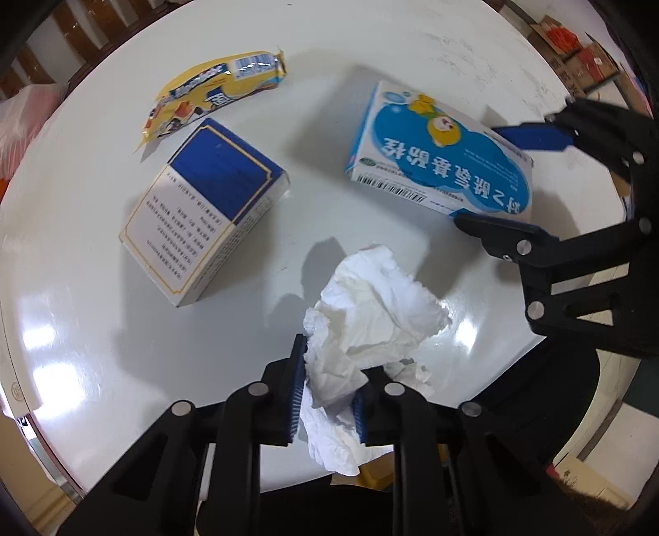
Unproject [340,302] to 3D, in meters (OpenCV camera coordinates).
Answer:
(0.005, 0.009, 0.098)

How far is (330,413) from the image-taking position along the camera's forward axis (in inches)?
3.59

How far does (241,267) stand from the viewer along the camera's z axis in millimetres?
127

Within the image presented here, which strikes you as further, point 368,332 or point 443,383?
point 443,383

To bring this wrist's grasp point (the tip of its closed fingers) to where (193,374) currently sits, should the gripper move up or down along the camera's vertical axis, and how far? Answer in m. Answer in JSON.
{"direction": "down", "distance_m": 0.022}

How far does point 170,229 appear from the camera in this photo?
106mm

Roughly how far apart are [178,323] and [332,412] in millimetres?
98

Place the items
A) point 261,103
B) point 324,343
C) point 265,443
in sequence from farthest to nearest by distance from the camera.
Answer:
point 261,103 > point 324,343 > point 265,443

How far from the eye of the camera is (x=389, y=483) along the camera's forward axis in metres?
0.424

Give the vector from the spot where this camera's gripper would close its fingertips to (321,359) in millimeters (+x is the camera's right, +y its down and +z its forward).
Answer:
(-2, -6, -43)

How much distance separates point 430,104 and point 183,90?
137 millimetres

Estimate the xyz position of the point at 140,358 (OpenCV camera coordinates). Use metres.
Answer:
(-0.120, 0.052, 0.125)

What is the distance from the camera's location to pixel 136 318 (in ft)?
0.410

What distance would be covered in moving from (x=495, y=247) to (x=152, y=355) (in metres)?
0.201

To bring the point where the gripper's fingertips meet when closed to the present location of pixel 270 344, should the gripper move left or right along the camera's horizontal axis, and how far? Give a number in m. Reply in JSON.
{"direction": "left", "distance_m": 0.029}

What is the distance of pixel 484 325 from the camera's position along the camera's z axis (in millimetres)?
132

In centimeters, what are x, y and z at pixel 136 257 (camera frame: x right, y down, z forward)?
(-10.0, -1.1, 10.6)

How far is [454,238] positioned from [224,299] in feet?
0.433

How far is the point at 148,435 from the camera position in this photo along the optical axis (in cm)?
5.0

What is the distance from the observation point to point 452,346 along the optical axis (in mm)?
131

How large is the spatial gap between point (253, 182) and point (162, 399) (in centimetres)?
14.5

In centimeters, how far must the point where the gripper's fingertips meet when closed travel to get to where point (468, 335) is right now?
8.5

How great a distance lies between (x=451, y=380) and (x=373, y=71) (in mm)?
206

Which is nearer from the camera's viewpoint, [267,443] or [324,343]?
[267,443]

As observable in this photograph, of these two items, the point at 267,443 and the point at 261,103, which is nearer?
the point at 267,443

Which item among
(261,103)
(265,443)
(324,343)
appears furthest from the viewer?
(261,103)

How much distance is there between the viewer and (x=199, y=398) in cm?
12.7
